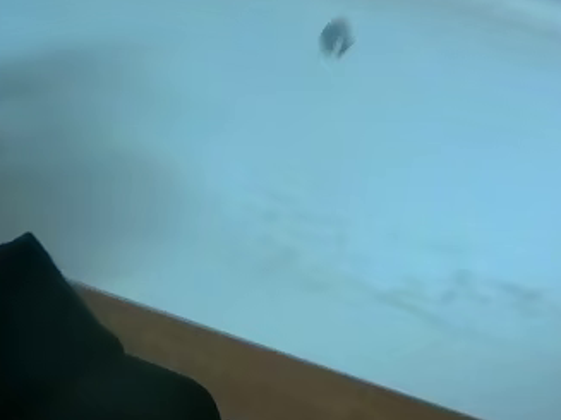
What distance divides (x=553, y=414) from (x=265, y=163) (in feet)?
1.216

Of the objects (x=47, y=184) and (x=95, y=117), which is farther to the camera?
(x=47, y=184)

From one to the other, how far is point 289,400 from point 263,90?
0.308 meters

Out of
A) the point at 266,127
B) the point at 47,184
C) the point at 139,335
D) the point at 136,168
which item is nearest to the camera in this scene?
the point at 266,127

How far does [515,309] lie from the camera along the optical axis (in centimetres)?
44.3

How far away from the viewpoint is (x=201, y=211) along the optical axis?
1.437ft

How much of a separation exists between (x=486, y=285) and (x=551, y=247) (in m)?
0.056

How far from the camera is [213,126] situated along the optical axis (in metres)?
0.377

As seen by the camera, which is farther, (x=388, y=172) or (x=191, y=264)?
(x=191, y=264)

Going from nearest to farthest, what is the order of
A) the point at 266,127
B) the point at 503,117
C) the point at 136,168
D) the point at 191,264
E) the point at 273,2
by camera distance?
the point at 273,2, the point at 503,117, the point at 266,127, the point at 136,168, the point at 191,264

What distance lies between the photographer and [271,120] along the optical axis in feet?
1.198

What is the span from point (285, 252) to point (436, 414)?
0.248 metres

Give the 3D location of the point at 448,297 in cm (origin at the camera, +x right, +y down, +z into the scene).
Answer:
(13.0, 6.9, 44.9)

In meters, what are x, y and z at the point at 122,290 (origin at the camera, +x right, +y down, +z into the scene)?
(-0.158, 0.080, 0.538)

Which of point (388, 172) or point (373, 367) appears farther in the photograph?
point (373, 367)

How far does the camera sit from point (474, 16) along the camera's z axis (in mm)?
298

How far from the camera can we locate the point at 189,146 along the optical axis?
393mm

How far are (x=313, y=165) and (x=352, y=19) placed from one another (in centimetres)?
10.4

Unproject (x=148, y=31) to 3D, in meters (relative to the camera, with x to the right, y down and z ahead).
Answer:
(-0.081, -0.108, 0.337)

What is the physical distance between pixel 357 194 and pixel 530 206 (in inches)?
4.25

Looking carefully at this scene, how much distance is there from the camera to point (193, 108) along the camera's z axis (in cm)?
37.0

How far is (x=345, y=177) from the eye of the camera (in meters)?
0.385

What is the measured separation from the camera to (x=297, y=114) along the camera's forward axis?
35.7cm
